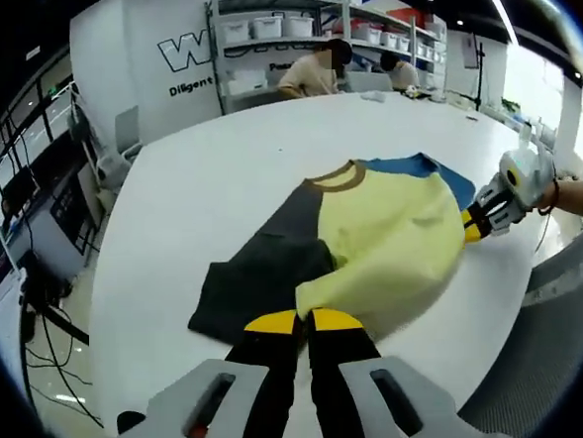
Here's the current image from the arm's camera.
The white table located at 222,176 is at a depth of 0.442 metres.
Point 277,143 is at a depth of 0.548 metres.
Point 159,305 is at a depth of 0.224 metres.
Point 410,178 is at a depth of 0.366 metres.
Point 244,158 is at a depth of 0.500 metres.
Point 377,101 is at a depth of 0.927 metres.
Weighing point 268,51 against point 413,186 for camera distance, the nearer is point 413,186.
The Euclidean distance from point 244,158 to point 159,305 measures 0.389 metres.
